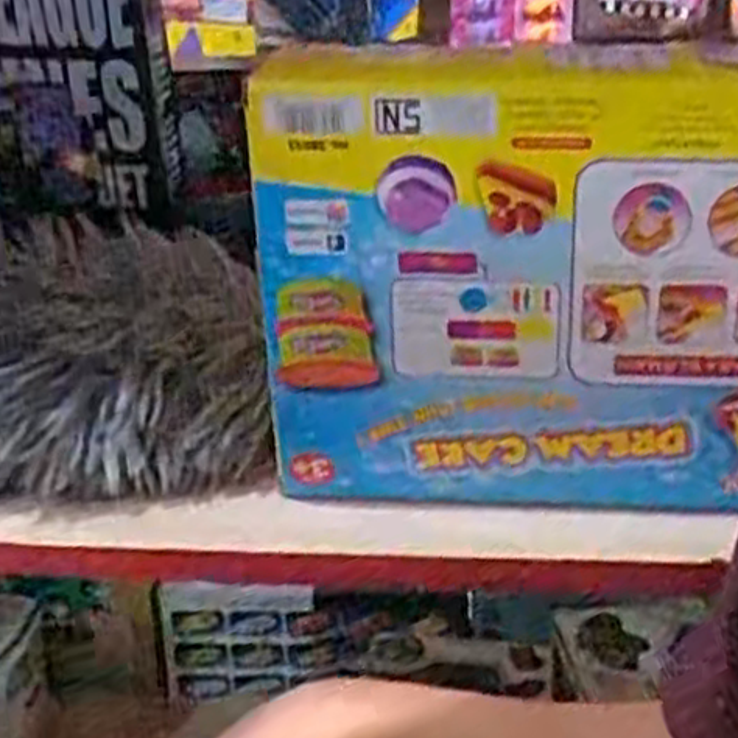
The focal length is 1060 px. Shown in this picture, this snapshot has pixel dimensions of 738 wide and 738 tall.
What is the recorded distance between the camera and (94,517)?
0.460 m

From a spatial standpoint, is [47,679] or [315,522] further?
[47,679]

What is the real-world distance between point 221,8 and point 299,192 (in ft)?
3.289

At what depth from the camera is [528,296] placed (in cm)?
39.7

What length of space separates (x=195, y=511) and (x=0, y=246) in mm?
164

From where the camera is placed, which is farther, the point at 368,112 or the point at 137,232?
the point at 137,232

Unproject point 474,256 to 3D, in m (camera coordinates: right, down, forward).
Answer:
(0.039, -0.042, 0.393)

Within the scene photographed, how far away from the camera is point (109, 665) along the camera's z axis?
748mm

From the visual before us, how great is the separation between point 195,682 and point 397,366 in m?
0.425

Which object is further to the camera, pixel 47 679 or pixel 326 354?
pixel 47 679

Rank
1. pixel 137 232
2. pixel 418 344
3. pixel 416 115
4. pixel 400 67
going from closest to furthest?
pixel 416 115 < pixel 418 344 < pixel 137 232 < pixel 400 67

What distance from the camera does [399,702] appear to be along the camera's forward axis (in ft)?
1.188

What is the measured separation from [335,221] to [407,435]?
0.095 meters

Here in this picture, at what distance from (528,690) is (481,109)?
30.3cm

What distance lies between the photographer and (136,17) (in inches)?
19.14

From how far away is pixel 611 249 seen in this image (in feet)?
1.256

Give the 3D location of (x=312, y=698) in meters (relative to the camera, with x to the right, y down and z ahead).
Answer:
(-0.018, 0.107, 0.359)

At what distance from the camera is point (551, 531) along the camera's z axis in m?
0.430

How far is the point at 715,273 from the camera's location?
0.382 m

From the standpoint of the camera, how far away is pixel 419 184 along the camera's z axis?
0.386 meters

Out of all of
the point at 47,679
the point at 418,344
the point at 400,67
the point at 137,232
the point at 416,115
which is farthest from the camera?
the point at 400,67

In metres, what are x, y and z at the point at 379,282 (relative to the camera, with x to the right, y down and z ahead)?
(0.004, -0.033, 0.405)

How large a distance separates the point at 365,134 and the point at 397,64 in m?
1.136
